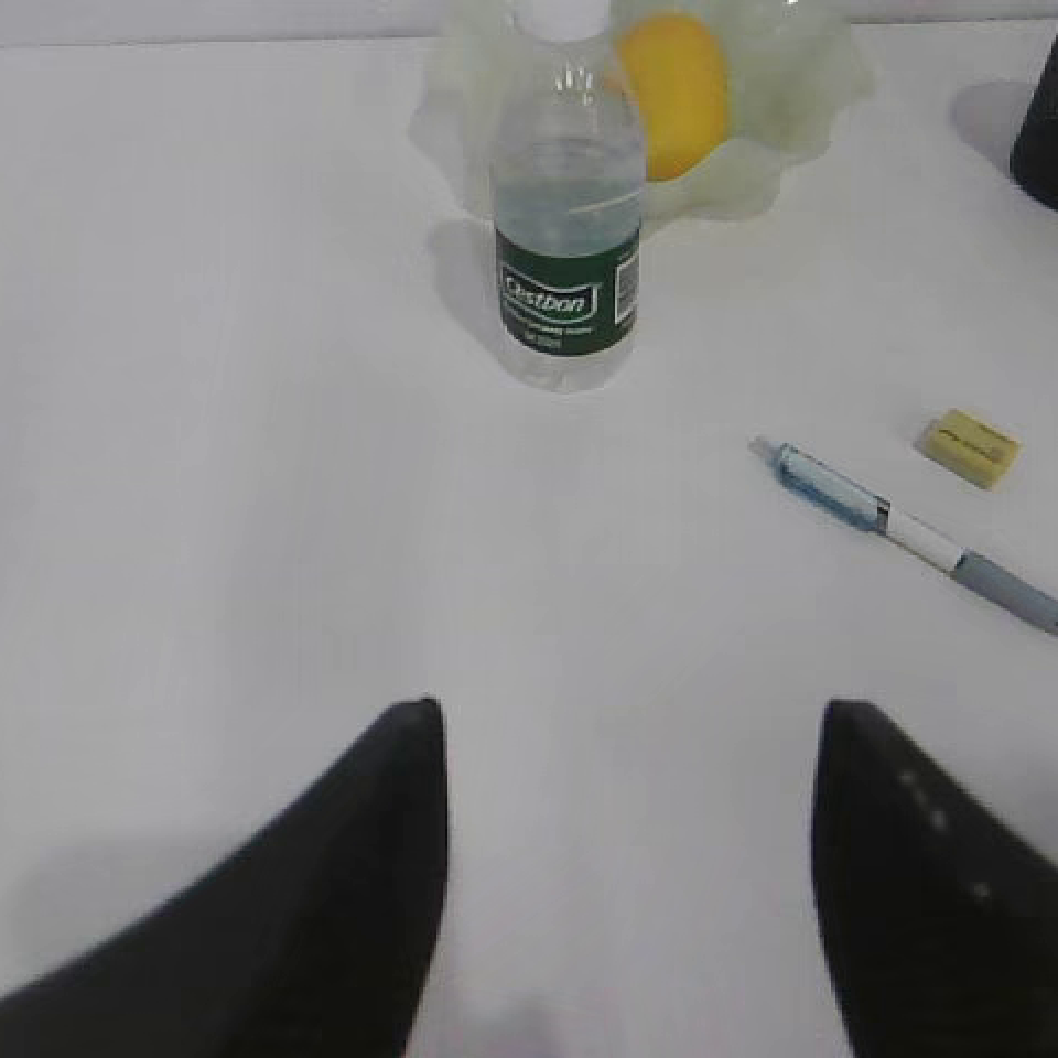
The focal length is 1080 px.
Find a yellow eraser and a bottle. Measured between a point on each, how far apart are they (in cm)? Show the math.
Yellow eraser: at (973, 450), depth ≈ 44.5 cm
Bottle: at (567, 153), depth ≈ 38.5 cm
Gap across the image ≈ 19.4 cm
Depth gap = 44.5 - 38.5 = 6.0 cm
Total distance = √(gap across the image² + depth gap²) = √(19.4² + 6.0²) = 20.3 cm
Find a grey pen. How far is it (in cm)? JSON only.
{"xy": [803, 472], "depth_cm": 44.1}
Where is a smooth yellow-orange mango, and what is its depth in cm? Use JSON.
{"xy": [671, 54], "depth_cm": 53.4}
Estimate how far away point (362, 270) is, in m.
0.519
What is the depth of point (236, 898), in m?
0.079
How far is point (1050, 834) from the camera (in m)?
0.358
